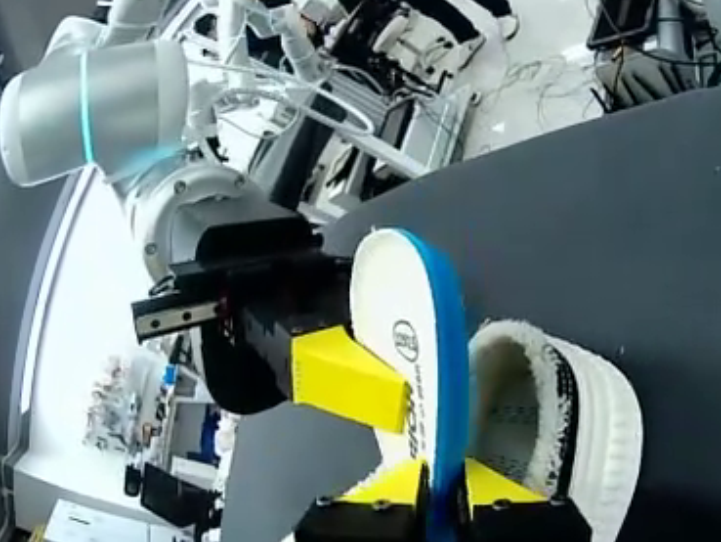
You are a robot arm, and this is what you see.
Input: which of the spot at (551, 316) and the insole at (401, 343) does the camera see from farther away
Output: the spot at (551, 316)
Input: which of the spot at (319, 10) and the spot at (485, 507) does the camera see from farther away
Output: the spot at (319, 10)
Input: which of the spot at (626, 147) and the spot at (387, 28) does the camera see from farther away
Output: the spot at (387, 28)
Input: which of the spot at (114, 249) and the spot at (716, 6) does the camera see from farther away
Output: the spot at (114, 249)
Input: Could you tell me how far apart the spot at (387, 28) and the insole at (401, 343) really are?
Output: 300.6 cm
Input: I want to know how far the spot at (716, 6) is from the spot at (485, 507).
Output: 113.6 cm
Input: How distant is the spot at (319, 10) from the spot at (114, 249)?
Output: 322.3 cm
